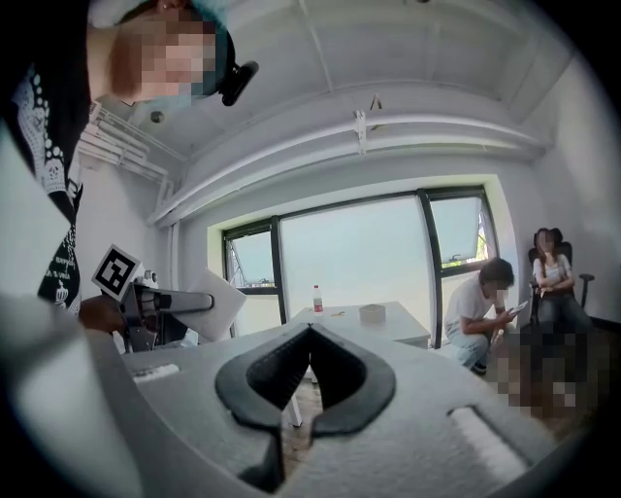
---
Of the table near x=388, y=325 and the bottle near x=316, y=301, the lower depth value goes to the table.
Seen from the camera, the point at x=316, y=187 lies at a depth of 1.34 m.
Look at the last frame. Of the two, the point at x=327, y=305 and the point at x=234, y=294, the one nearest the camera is the point at x=234, y=294.
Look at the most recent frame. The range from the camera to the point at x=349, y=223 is 1.59 m.
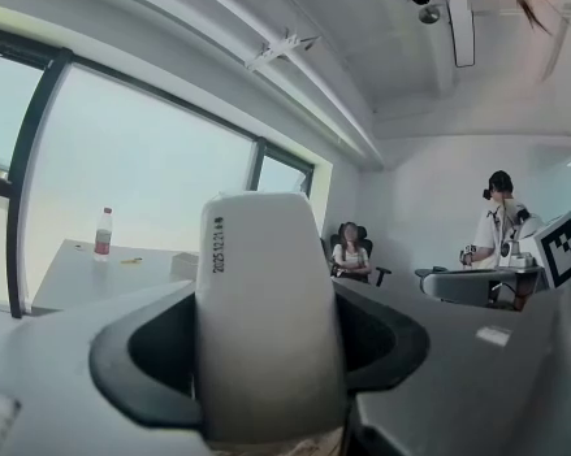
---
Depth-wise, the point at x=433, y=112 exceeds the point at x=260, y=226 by 2.21 m.
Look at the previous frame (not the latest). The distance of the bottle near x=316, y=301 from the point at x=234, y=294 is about 0.87 m.
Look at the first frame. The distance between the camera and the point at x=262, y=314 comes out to 1.75 m.
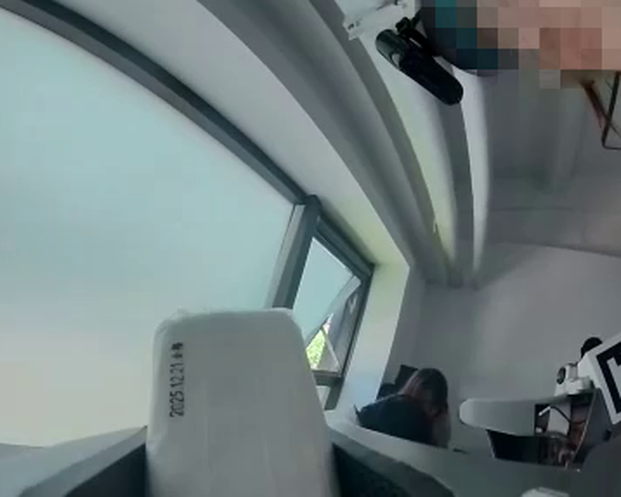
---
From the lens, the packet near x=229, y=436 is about 0.07 m away.
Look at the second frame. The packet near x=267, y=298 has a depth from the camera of 0.09 m.
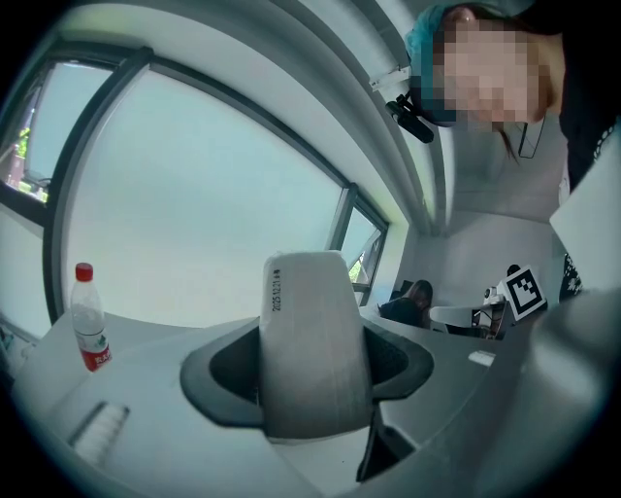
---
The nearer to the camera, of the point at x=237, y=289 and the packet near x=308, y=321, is the packet near x=308, y=321.
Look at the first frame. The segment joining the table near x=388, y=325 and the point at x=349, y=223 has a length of 1.15 m.
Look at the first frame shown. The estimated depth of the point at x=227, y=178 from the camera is 1.22 m.
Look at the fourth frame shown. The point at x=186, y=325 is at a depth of 0.60 m.
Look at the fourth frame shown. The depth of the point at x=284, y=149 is 0.83 m.
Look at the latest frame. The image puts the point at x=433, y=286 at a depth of 1.93 m.
